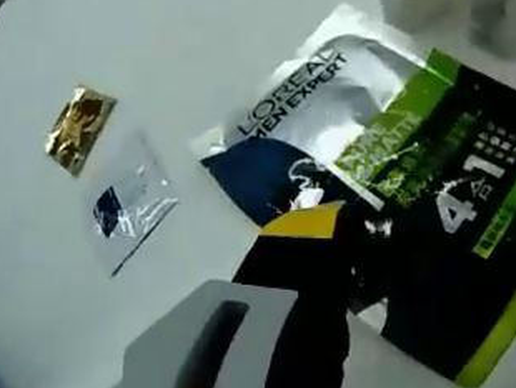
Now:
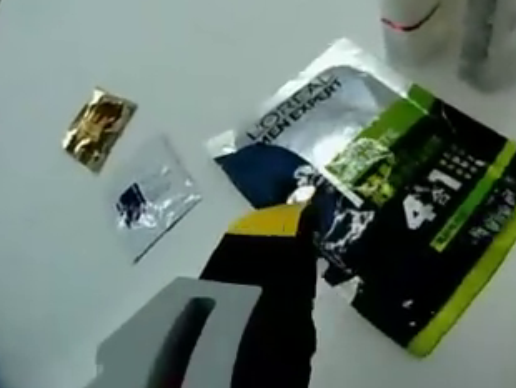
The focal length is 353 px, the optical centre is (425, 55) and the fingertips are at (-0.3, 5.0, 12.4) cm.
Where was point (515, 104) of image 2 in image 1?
out of view
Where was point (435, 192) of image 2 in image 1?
[474, 183]
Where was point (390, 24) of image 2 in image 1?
out of view
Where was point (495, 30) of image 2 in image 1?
out of view
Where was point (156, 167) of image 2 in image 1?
[132, 168]
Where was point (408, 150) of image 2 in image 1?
[434, 137]
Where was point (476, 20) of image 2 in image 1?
out of view
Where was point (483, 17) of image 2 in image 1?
out of view
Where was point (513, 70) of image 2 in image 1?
out of view
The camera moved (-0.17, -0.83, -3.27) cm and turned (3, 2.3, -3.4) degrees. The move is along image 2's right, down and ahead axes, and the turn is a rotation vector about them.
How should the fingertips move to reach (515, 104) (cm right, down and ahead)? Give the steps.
In image 1: out of view, so can't triangulate
Estimated depth ≈ 20.7 cm
Right of the camera = (x - centre x) * depth / focal length = (515 - 425) * 20.7 / 353 = 5.3 cm
Down from the camera = (y - centre y) * depth / focal length = (104 - 55) * 20.7 / 353 = 2.9 cm
Offset = (right, down, depth) - fingertips = (5.3, 2.9, 20.7) - (-0.3, 5.0, 12.4) = (5.6, -2.1, 8.3) cm
Between the fingers? no
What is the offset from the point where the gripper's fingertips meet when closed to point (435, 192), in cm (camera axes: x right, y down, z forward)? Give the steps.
In image 1: (474, 183)
Lens distortion: too large to triangulate
Estimated depth ≈ 16.2 cm
Right of the camera ≈ 0.5 cm
Down from the camera ≈ 6.6 cm
Offset = (right, down, depth) - fingertips = (0.5, 6.6, 16.2) - (-0.3, 5.0, 12.4) = (0.8, 1.6, 3.8) cm
Between the fingers? no
